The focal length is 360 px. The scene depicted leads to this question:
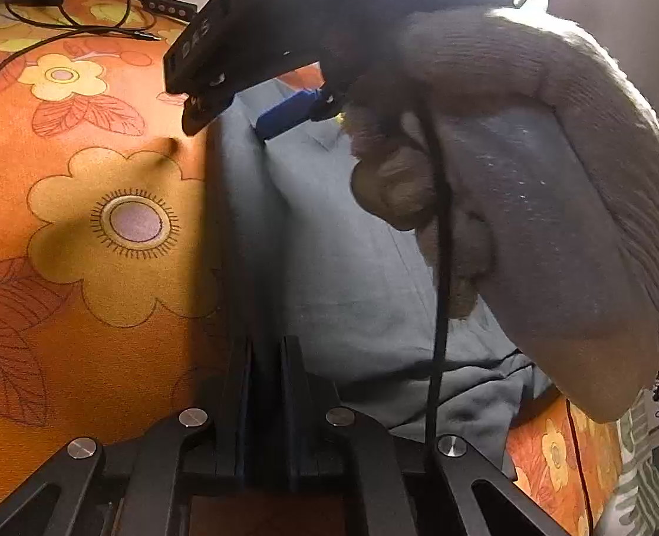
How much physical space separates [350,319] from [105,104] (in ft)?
0.587

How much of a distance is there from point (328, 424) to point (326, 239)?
0.399 feet

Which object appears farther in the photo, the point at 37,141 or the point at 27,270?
the point at 37,141

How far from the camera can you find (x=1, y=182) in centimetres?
10.0

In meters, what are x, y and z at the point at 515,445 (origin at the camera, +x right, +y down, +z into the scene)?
(0.128, 0.117, 0.197)

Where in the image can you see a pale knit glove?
(539, 156)

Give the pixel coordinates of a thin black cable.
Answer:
(442, 310)

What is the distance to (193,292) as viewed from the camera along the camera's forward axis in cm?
13.4

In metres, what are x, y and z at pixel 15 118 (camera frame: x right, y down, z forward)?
(-0.155, -0.075, 0.118)

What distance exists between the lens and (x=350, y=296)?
0.571 ft

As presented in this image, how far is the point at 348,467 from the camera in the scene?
0.069 m

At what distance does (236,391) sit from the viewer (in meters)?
0.089

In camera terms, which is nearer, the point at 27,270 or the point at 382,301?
the point at 27,270

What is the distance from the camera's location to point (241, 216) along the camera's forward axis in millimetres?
159

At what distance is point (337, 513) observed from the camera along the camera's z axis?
11.4 cm

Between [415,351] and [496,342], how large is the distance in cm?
9.2

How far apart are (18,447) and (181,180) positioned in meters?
0.140

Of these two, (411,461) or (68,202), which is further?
(68,202)

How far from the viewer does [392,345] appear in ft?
0.549
